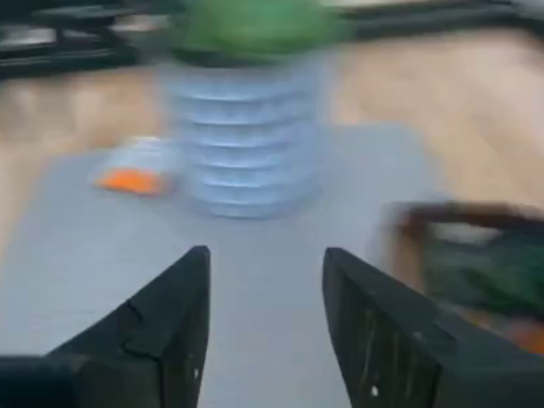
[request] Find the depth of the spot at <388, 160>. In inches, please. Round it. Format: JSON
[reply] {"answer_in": 16}
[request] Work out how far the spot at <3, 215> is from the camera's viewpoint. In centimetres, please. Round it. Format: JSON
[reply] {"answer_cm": 37}
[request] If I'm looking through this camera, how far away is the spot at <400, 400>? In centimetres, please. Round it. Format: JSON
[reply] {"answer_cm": 7}
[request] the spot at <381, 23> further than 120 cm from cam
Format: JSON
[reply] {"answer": false}
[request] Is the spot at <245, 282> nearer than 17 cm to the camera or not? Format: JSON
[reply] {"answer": false}
